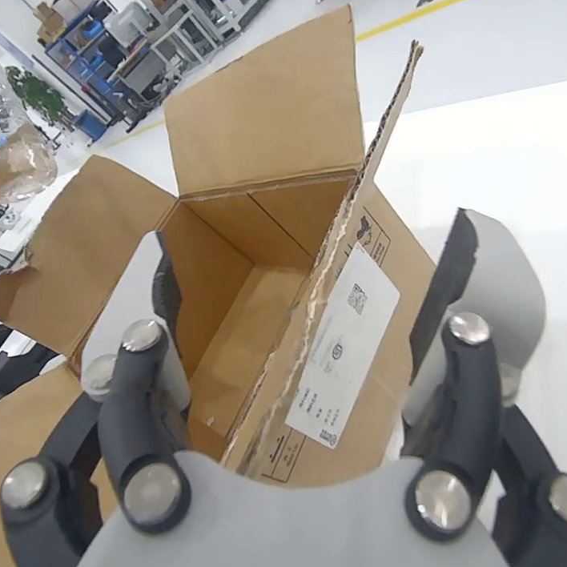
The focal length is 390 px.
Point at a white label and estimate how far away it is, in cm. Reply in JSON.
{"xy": [362, 303], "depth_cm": 28.1}
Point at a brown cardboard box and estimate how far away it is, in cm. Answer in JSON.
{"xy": [276, 200], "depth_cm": 38.0}
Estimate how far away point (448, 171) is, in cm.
45.7
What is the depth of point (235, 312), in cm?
54.0
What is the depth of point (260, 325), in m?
0.50
